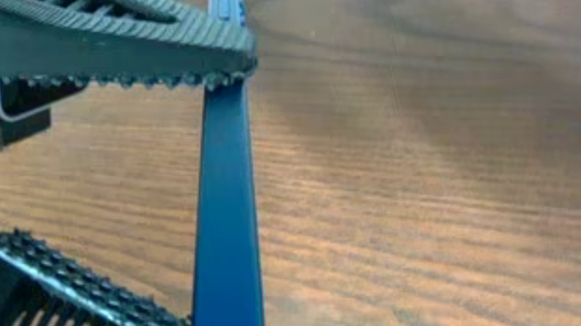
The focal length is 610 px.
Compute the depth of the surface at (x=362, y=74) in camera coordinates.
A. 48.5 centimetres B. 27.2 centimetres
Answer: A. 48.5 centimetres
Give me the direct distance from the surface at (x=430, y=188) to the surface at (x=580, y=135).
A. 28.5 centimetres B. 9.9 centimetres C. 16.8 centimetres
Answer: B. 9.9 centimetres
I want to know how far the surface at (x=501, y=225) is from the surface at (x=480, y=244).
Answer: 1.8 centimetres.
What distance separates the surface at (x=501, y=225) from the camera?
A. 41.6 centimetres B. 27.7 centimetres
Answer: A. 41.6 centimetres
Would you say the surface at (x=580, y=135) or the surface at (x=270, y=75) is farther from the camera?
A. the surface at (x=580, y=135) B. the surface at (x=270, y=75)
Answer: B. the surface at (x=270, y=75)
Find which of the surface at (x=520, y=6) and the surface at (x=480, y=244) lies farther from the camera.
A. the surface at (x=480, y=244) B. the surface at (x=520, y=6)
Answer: B. the surface at (x=520, y=6)
